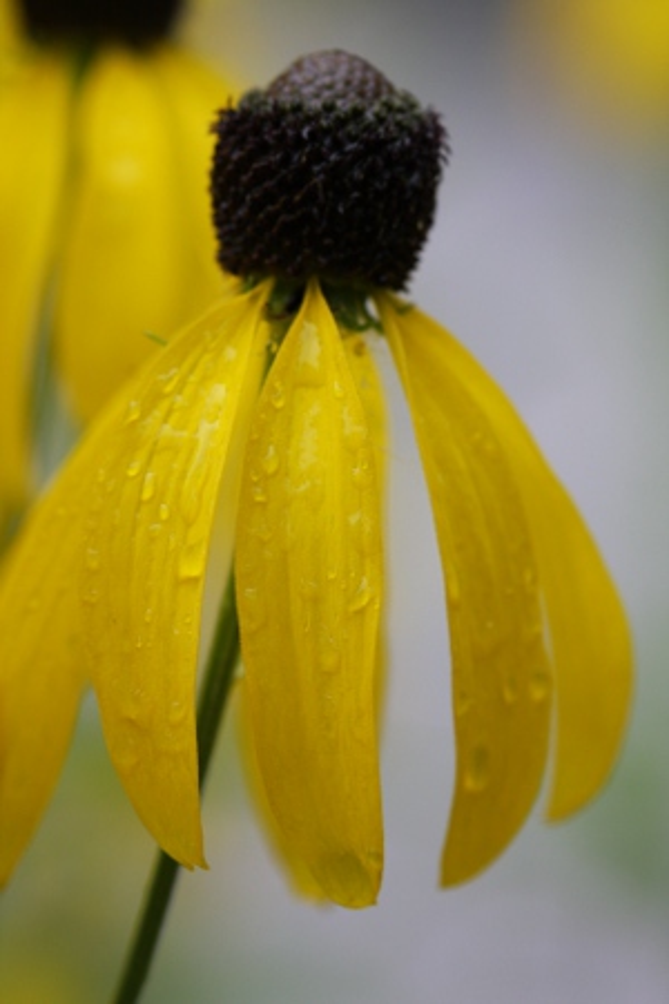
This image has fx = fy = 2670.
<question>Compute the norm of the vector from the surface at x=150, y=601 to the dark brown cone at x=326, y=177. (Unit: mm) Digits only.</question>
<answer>38</answer>
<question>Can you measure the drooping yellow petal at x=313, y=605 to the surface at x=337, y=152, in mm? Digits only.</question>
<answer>38</answer>
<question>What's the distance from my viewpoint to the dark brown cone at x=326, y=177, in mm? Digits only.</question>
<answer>185</answer>
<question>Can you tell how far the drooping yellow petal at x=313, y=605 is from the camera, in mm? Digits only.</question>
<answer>163</answer>
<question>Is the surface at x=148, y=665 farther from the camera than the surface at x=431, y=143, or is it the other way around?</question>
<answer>surface at x=431, y=143</answer>
